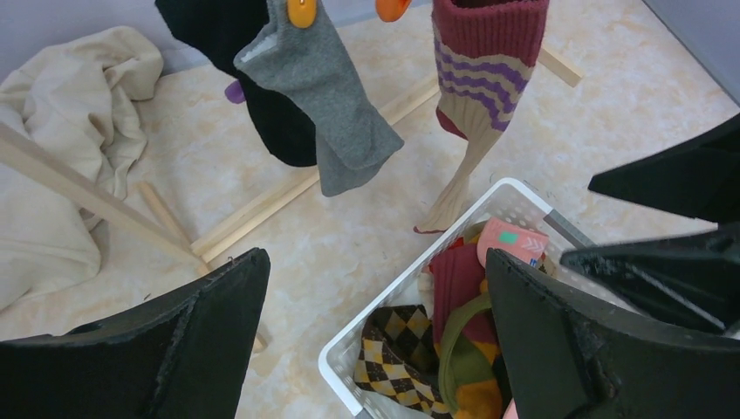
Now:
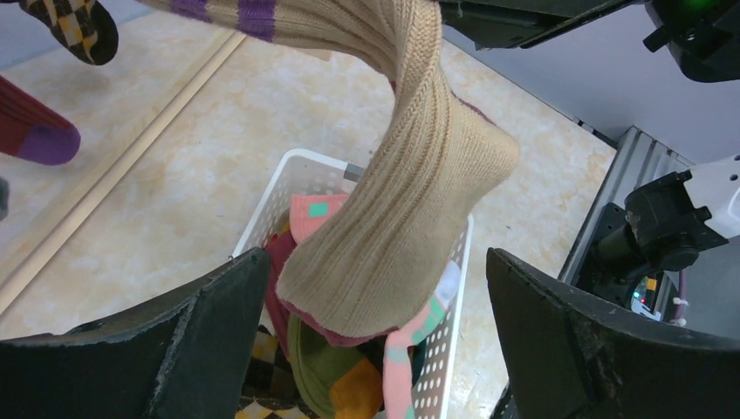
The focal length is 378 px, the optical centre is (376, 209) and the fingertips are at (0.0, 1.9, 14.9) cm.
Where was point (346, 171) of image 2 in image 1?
[548, 215]
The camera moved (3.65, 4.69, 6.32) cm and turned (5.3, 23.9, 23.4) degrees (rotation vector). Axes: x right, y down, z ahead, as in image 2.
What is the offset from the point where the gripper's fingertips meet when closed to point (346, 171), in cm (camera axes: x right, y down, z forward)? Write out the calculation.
In image 1: (548, 215)
Lens distortion: small
With the camera's turn undone = (548, 215) rotated by (-5.3, -23.9, -23.4) degrees = (380, 215)
Disparity in y = 215 - 171 = 44 px
Pixels from centre = 215 - 209 = 6 px
Depth = (focal length * move down - pixels from centre * move ahead) / disparity = (378 * 4.69 - 6 * 6.32) / 44 = (1772.82 - 37.92) / 44 = 1734.9 / 44 = 39.4 cm
Right of the camera = (x - centre x) * depth / focal length = (346 - 376) * 39.4 / 378 = -3.1 cm
Down from the camera = (y - centre y) * depth / focal length = (171 - 209) * 39.4 / 378 = -4.0 cm
From the fingertips = (right, down, depth) - fingertips = (-3.1, -4.0, 39.4) - (0.0, 1.9, 14.9) = (-3.1, -5.9, 24.5) cm
Between the fingers? no
